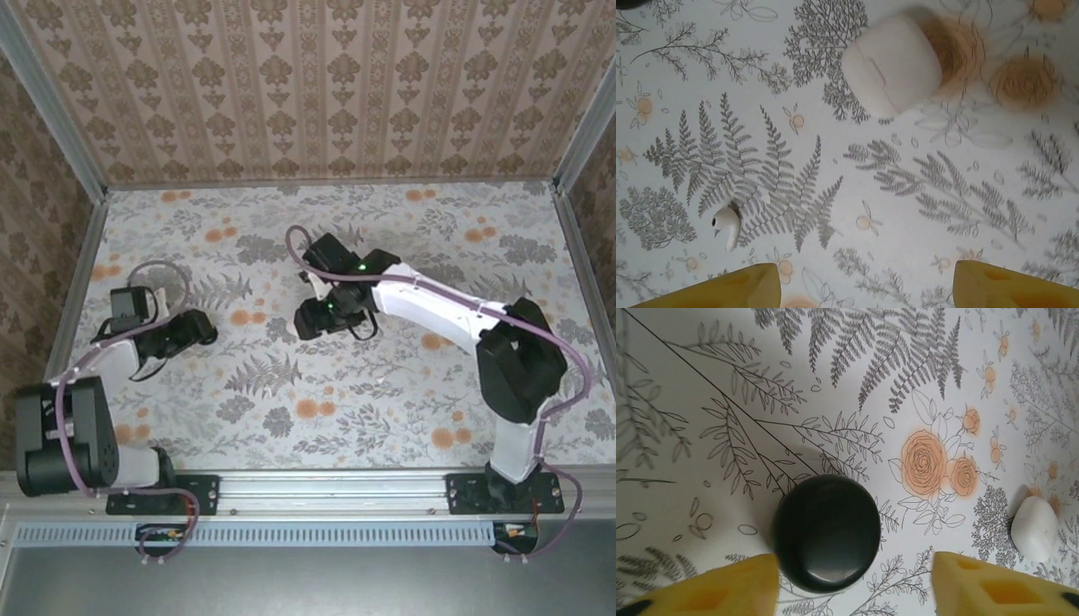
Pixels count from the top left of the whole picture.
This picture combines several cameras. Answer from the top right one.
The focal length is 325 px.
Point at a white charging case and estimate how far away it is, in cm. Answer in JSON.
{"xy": [891, 63], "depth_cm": 15.6}
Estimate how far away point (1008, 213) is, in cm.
17.1
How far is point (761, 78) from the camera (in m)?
0.202
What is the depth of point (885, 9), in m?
0.174
